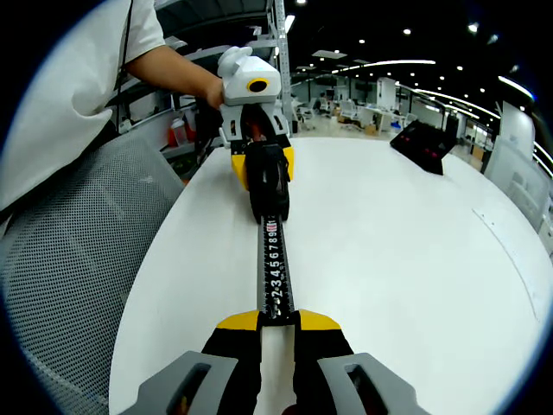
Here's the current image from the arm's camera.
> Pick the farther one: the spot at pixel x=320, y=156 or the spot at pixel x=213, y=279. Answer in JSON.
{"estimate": "spot at pixel x=320, y=156"}
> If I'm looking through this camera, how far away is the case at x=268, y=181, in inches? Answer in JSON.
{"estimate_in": 7.8}
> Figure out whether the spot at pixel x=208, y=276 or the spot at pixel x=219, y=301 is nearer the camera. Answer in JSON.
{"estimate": "spot at pixel x=219, y=301"}
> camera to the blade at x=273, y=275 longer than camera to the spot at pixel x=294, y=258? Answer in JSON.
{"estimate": false}
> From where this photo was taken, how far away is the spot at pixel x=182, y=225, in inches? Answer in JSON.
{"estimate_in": 9.1}
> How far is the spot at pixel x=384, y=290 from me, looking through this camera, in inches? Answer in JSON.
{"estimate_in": 5.3}
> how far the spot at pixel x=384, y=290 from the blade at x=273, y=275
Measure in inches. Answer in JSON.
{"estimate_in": 4.0}
